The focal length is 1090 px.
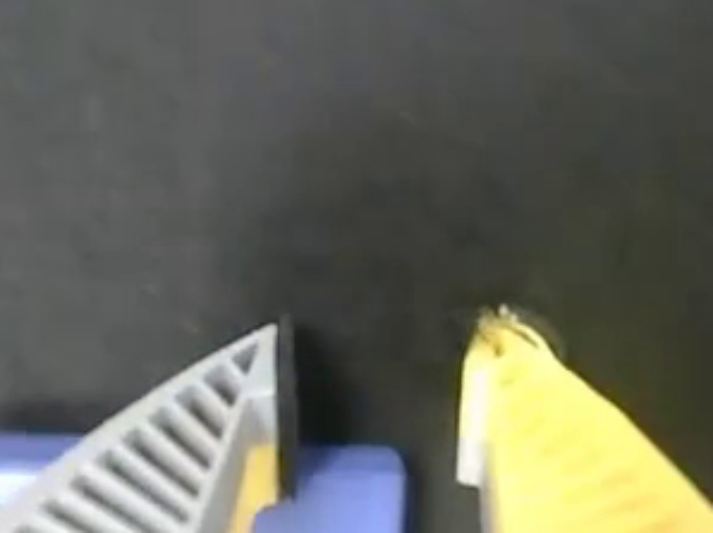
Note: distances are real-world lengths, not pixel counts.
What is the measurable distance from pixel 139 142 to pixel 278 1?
20 mm

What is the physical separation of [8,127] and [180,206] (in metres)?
0.018

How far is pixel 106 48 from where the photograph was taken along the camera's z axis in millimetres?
104

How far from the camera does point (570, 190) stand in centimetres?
11.0

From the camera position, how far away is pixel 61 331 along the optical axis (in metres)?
0.112

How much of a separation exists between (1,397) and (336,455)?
0.117 feet

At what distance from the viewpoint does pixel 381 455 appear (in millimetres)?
118

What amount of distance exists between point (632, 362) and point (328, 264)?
3.4cm

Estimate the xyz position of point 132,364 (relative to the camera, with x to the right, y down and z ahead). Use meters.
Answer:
(-0.023, 0.010, 0.114)

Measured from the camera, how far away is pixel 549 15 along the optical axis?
10.5 centimetres

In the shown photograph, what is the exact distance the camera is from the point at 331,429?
118mm

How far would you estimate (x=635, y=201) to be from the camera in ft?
0.364

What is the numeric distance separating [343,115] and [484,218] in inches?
0.70

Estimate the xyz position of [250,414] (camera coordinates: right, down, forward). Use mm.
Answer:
(-11, 15, 109)

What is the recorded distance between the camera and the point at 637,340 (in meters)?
0.115

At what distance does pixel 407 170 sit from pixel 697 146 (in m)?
0.029

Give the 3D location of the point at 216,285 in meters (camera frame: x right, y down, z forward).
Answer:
(-0.014, 0.002, 0.112)

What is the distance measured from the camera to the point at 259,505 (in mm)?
111
